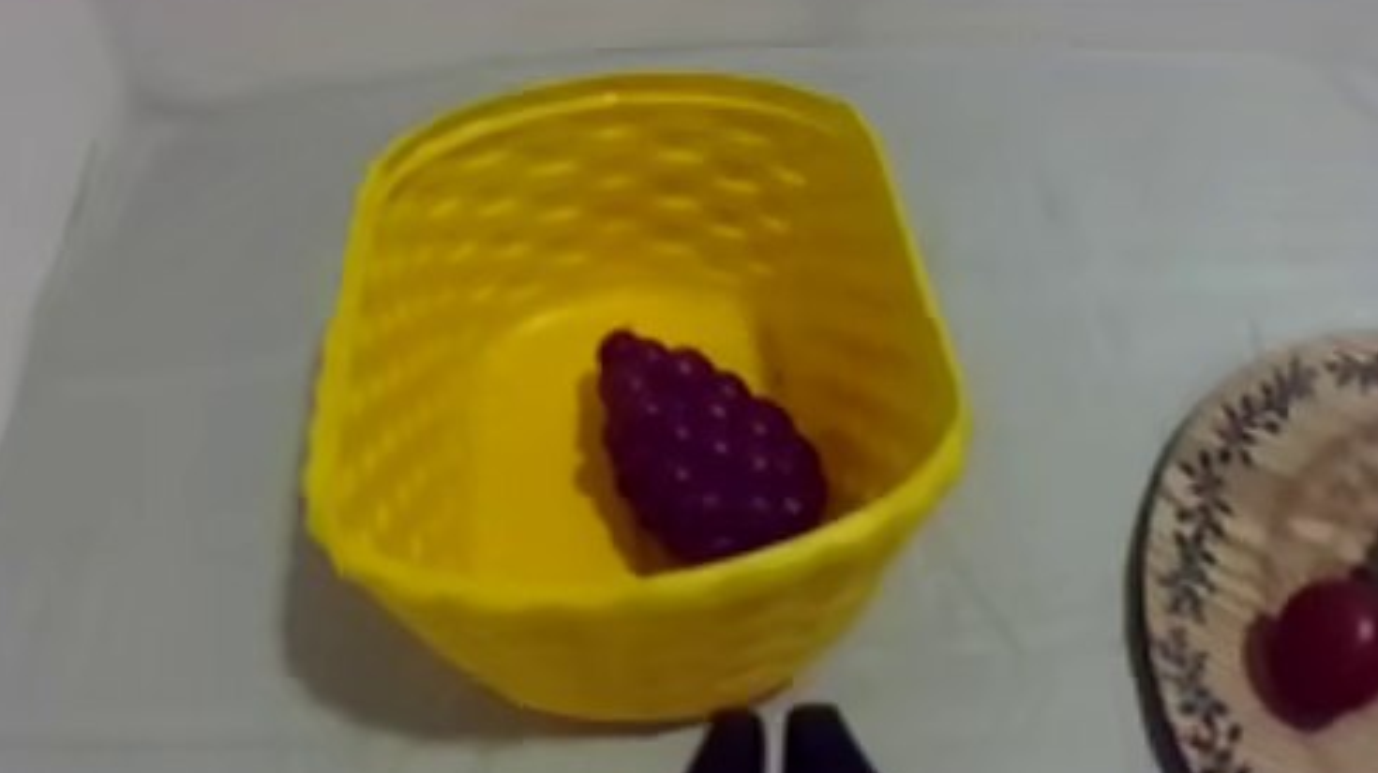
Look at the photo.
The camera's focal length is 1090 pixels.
From one position equally far from both, which of the basket at (665, 206) or the small red fruit at (1334, 645) would still fit entirely in the frame at a tighter zoom?
the small red fruit
Which is more likely to get stuck when fed through a small hole, the basket at (665, 206) or the small red fruit at (1334, 645)?
the basket
